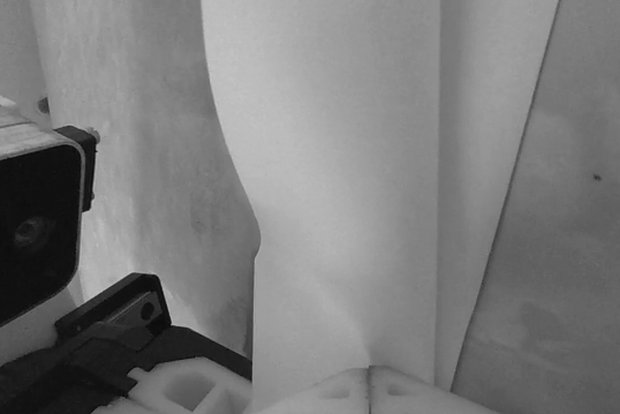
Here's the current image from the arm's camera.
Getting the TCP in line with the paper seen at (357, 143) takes 0.2 centimetres to the left and 4.8 centimetres up.
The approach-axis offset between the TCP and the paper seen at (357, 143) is 1.3 centimetres.
